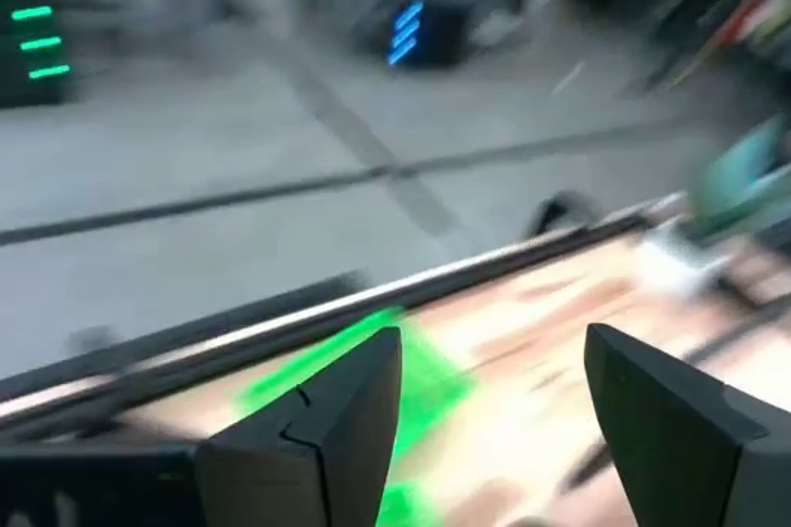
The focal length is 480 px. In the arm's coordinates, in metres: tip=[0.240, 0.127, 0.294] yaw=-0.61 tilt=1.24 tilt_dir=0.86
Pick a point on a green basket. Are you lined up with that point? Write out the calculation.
Green basket: at (435, 384)
Going straight down, the gripper lands: below the picture
Offset right in the picture ≈ 0.052 m
Offset up in the picture ≈ 0.196 m
Picture right, in the arm's axes = (cos(yaw), sin(yaw)) = (cos(-0.61), sin(-0.61)) = (0.820, -0.573)
Picture up, in the arm's axes = (-sin(yaw), cos(yaw)) = (0.573, 0.820)
Move = offset right × picture right + offset up × picture up = 0.052 × (0.820, -0.573) + 0.196 × (0.573, 0.820) = (0.155, 0.131) m
New position = tip + move = (0.240, 0.127) + (0.155, 0.131) = (0.395, 0.258) m
Length of the move = √(0.155² + 0.131²) = 0.203 m
Lined up (within 0.02 m)? 0.203 ≥ 0.02, so no
